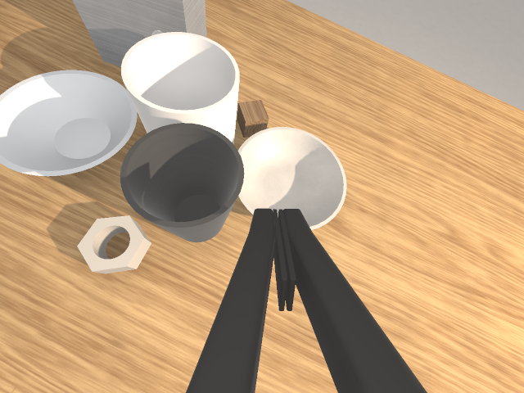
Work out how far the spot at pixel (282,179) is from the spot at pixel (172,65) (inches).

5

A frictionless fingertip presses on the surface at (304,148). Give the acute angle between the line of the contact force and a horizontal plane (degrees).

38

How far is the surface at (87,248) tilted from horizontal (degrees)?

0

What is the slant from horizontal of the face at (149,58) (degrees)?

90

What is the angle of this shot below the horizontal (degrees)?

65

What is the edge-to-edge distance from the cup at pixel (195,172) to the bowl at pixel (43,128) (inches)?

2

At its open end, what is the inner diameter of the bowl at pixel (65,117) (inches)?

4

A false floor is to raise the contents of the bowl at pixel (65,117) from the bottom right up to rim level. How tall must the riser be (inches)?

1

